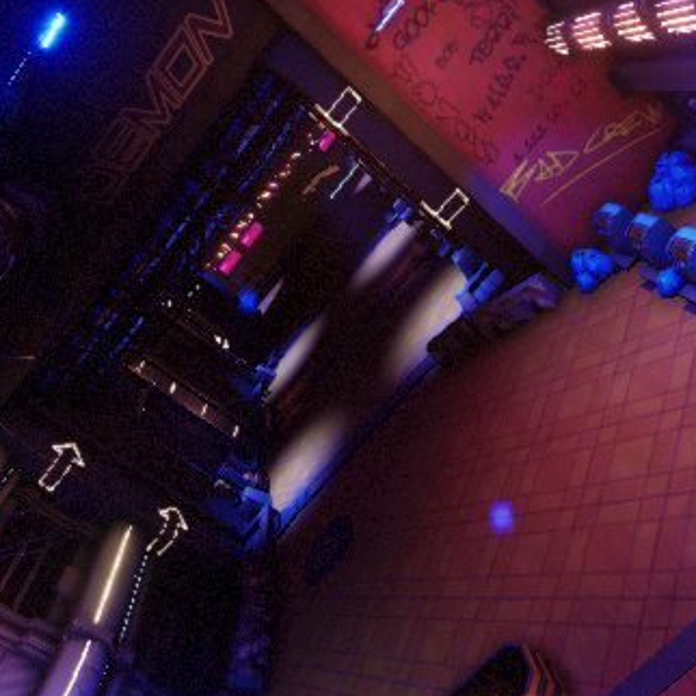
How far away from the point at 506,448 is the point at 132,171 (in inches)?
447

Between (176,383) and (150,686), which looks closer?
(150,686)

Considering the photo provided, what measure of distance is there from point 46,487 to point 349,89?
14.2 metres

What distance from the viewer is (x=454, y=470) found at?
1641 cm

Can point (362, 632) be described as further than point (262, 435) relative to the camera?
No

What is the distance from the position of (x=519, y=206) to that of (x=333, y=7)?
6.10 metres

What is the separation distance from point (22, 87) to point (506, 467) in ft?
44.3

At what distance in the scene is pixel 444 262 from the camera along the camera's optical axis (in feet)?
87.7

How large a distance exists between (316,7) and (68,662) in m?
15.6

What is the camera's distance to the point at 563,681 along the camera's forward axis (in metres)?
10.0

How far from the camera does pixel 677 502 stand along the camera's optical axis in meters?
10.5

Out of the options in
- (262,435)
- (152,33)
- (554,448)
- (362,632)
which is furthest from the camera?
(262,435)

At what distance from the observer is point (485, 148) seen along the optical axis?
53.9 ft

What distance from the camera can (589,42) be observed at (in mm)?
13990

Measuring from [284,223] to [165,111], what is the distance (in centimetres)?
5228

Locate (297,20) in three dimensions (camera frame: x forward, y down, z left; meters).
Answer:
(15.10, -6.84, 1.05)

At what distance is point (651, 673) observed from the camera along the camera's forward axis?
29.5 feet

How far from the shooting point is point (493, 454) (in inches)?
610

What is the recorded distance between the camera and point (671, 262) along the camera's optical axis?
14281mm

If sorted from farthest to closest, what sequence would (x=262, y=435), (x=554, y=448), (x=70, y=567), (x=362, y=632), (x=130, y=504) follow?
(x=262, y=435), (x=130, y=504), (x=70, y=567), (x=362, y=632), (x=554, y=448)

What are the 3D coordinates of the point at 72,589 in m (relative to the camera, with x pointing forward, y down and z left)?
(18.57, 6.63, 7.50)

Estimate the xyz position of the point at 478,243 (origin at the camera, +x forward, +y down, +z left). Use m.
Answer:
(19.30, -2.83, -3.63)

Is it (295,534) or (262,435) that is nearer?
(295,534)
